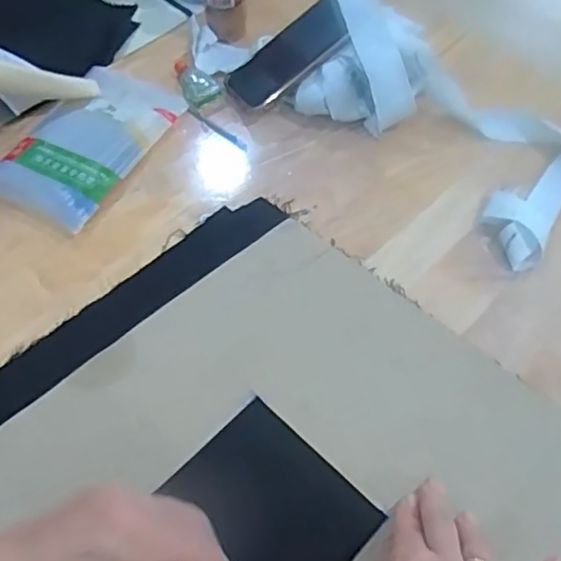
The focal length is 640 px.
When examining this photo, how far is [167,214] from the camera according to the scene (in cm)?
54.4

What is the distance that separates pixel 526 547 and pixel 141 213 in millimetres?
378

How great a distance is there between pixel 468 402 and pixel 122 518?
24.6 centimetres

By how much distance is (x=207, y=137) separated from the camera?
59.1 cm

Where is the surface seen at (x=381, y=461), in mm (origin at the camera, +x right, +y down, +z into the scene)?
(65, 117, 413)

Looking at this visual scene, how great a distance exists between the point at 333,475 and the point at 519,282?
0.691 ft

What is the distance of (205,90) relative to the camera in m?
0.610

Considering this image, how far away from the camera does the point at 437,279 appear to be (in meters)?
0.497

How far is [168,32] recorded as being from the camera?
672 millimetres

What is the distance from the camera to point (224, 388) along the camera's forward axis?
444mm

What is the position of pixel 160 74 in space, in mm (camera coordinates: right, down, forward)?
(-118, -204, 632)

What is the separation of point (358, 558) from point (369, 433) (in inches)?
3.03

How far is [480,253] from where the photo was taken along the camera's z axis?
0.512 m

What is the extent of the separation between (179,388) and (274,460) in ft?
0.276

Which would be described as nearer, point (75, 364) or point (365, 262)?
point (75, 364)

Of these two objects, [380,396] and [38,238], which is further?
[38,238]

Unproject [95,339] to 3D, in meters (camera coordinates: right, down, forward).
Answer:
(-0.136, 0.043, 0.470)

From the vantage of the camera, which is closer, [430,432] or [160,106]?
[430,432]

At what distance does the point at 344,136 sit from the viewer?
0.580 m

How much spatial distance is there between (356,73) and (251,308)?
0.236 metres

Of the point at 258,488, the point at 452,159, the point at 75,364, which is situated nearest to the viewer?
the point at 258,488

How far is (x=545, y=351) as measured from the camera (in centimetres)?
46.5

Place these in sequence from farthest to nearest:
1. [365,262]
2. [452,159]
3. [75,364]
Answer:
[452,159] → [365,262] → [75,364]
